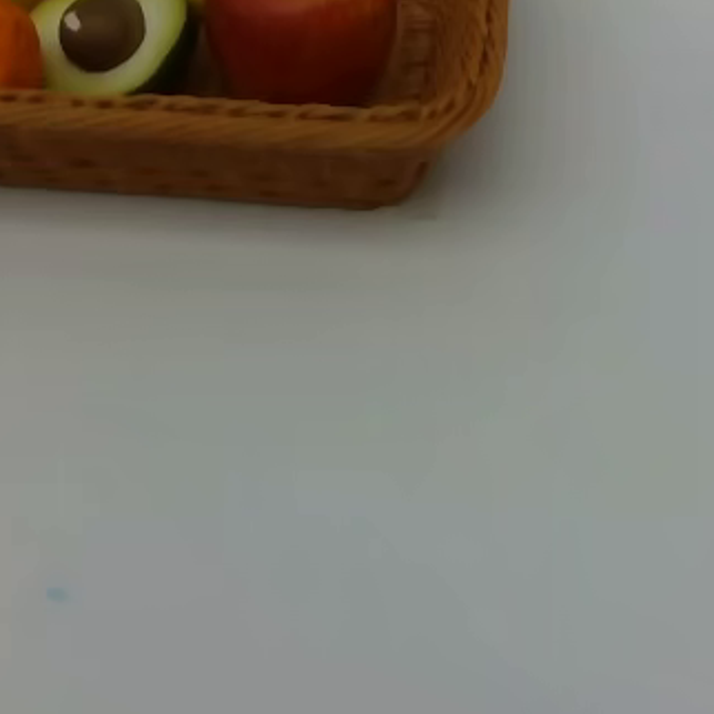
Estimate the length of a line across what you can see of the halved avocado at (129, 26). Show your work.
Real size ≈ 6.8 cm
Edge pixels: (38, 34), (197, 21)
Apparent size = √((197 - 38)² + (34 - 21)²) = 160 px
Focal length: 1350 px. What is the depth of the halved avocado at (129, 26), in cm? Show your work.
Distance = focal length · real size / apparent size = 1350 · 6.8 / 160 = 57.4 cm
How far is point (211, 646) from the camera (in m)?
0.433
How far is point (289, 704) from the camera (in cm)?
42.0
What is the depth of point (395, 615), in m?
0.442
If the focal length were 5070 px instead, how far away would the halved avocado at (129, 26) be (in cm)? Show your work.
Distance = focal length · real size / apparent size = 5070 · 6.8 / 160 = 215.5 cm
